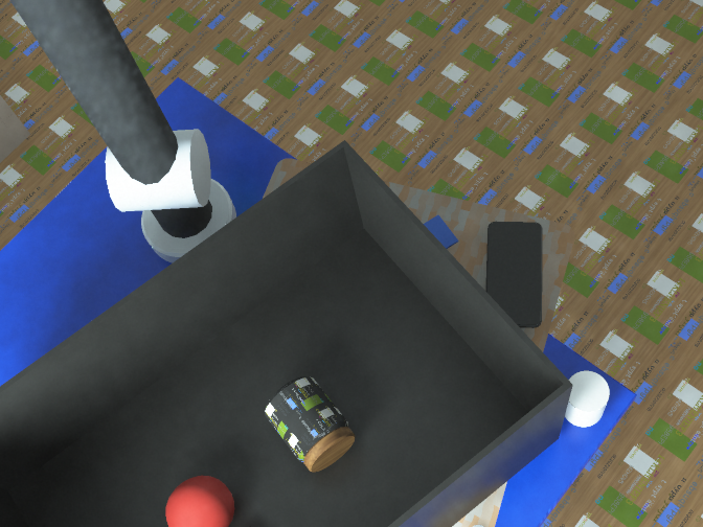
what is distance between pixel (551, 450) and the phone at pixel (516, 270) 0.8 feet
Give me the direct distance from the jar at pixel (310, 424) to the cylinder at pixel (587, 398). 1.1 feet
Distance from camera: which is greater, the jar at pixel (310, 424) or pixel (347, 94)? Pixel (347, 94)
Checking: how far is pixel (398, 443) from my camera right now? 4.0 feet
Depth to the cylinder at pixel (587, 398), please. 3.8 feet
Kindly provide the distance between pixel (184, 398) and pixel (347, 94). 4.4 feet
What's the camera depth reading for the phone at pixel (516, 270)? 4.3 feet
